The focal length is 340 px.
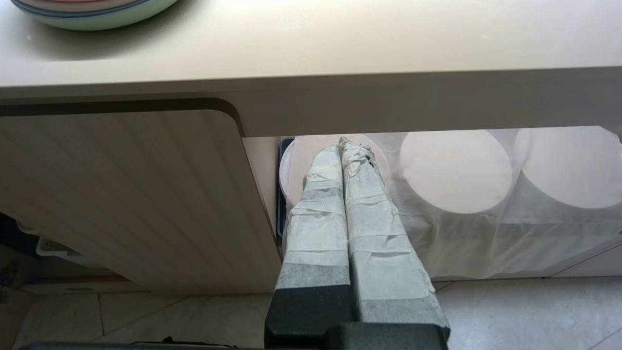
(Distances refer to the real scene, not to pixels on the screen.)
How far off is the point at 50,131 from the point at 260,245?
0.417 metres

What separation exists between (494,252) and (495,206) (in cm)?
13.9

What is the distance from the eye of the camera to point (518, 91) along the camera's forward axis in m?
0.334

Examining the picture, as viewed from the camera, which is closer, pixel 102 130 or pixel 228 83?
pixel 228 83

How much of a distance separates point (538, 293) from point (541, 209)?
543 mm

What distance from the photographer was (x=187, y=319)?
1031mm

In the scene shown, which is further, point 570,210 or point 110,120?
point 570,210

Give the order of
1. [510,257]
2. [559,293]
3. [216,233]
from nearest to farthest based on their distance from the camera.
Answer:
[216,233]
[510,257]
[559,293]

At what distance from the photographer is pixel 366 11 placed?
34.9 centimetres

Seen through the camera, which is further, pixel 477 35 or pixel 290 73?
pixel 477 35

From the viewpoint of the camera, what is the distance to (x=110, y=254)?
2.291 feet

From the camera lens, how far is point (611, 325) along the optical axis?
108.6 cm

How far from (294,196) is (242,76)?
1.308ft

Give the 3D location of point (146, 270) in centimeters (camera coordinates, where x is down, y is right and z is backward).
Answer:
(23.0, -39.6, -79.8)

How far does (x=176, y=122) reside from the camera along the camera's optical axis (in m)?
0.351

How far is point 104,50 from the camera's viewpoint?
32.5 cm

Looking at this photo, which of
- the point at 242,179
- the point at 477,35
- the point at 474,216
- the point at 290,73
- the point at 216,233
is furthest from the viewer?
the point at 474,216

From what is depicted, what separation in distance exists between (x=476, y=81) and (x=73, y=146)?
1.455 ft

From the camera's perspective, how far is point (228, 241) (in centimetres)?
65.3

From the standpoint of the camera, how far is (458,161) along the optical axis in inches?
28.85

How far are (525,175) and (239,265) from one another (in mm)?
681

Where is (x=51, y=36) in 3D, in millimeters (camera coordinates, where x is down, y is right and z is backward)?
(-142, -267, -336)

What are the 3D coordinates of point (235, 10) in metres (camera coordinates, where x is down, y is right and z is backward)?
(-0.174, -0.081, -0.351)
